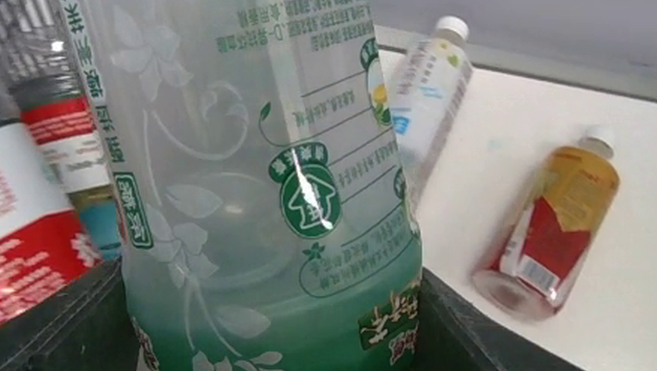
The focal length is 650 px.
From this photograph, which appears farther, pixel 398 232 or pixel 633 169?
pixel 633 169

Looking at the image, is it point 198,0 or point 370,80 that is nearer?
point 198,0

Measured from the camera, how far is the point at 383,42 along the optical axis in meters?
0.635

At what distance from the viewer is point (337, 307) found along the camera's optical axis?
10.7cm

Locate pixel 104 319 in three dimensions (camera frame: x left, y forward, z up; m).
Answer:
(0.041, 0.116, -0.024)

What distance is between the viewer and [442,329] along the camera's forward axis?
0.109 meters

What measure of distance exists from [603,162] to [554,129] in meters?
0.087

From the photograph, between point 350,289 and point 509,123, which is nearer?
point 350,289

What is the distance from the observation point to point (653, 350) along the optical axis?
576mm

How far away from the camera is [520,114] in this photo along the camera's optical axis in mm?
632

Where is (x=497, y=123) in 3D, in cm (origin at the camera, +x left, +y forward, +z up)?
(-15.8, 62.4, 5.8)

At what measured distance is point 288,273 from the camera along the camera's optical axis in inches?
4.11

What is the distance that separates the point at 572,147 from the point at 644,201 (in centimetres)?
11.4

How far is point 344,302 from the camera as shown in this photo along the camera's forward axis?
0.354 feet

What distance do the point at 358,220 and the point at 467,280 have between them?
1.568 ft

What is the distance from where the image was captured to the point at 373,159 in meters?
0.114

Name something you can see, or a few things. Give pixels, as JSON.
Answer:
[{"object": "clear green-labelled bottle", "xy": [247, 136]}]
